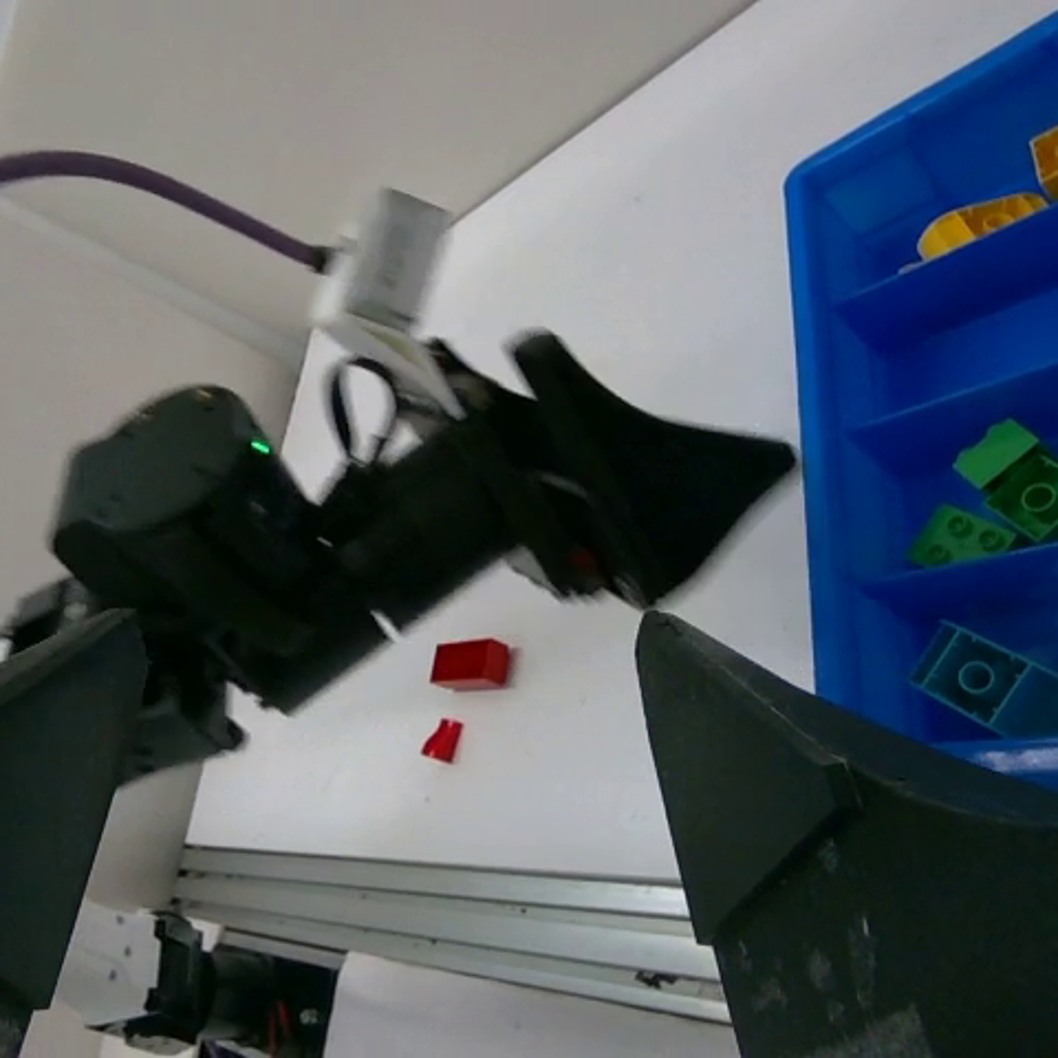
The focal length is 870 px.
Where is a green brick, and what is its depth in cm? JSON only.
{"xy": [957, 534], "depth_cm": 40.1}
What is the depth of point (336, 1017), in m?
0.640
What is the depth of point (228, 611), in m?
0.261
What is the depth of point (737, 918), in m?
0.103
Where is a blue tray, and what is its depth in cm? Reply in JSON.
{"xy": [970, 340], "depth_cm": 45.3}
